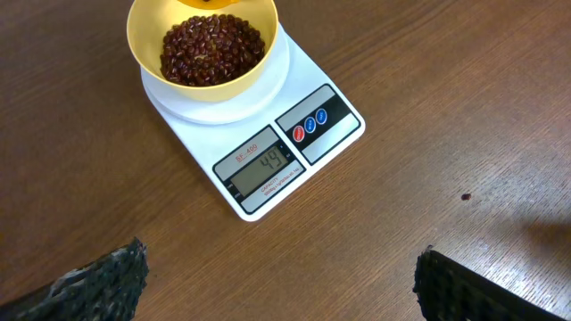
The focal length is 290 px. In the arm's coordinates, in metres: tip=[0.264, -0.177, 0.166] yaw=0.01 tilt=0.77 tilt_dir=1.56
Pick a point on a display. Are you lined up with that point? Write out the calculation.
Display: pixel (270, 161)
Where the gripper would land if it went straight down: (279, 257)
Offset right in the picture ~ -0.010 m
Offset up in the picture ~ 0.085 m
Picture right, in the arm's axes = (cos(yaw), sin(yaw)) = (cos(0.01), sin(0.01)) = (1.000, 0.010)
Picture up, in the arm's axes = (-sin(yaw), cos(yaw)) = (-0.010, 1.000)
Move = offset right * picture right + offset up * picture up = -0.010 * (1.000, 0.010) + 0.085 * (-0.010, 1.000) = (-0.011, 0.085) m
Target = tip + move = (0.264, -0.177) + (-0.011, 0.085) = (0.253, -0.092) m
Length of the move = sqrt((-0.011)**2 + 0.085**2) = 0.086 m
Lined up (within 0.02 m)? 0.086 >= 0.02, so no
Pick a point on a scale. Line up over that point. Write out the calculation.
Scale: pixel (262, 137)
Where the gripper would land if it went straight down: (279, 257)
Offset right in the picture ~ -0.018 m
Offset up in the picture ~ 0.107 m
Picture right, in the arm's axes = (cos(yaw), sin(yaw)) = (cos(0.01), sin(0.01)) = (1.000, 0.010)
Picture up, in the arm's axes = (-sin(yaw), cos(yaw)) = (-0.010, 1.000)
Move = offset right * picture right + offset up * picture up = -0.018 * (1.000, 0.010) + 0.107 * (-0.010, 1.000) = (-0.019, 0.107) m
Target = tip + move = (0.264, -0.177) + (-0.019, 0.107) = (0.245, -0.070) m
Length of the move = sqrt((-0.019)**2 + 0.107**2) = 0.109 m
Already lined up (within 0.02 m)? 0.109 >= 0.02, so no
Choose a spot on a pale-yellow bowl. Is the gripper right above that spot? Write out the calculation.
Pale-yellow bowl: pixel (153, 13)
Where the gripper would land if it went straight down: (279, 257)
Offset right in the picture ~ -0.113 m
Offset up in the picture ~ 0.200 m
Picture right, in the arm's axes = (cos(yaw), sin(yaw)) = (cos(0.01), sin(0.01)) = (1.000, 0.010)
Picture up, in the arm's axes = (-sin(yaw), cos(yaw)) = (-0.010, 1.000)
Move = offset right * picture right + offset up * picture up = -0.113 * (1.000, 0.010) + 0.200 * (-0.010, 1.000) = (-0.115, 0.199) m
Target = tip + move = (0.264, -0.177) + (-0.115, 0.199) = (0.149, 0.022) m
Length of the move = sqrt((-0.115)**2 + 0.199**2) = 0.230 m
Lined up (within 0.02 m)? 0.230 >= 0.02, so no
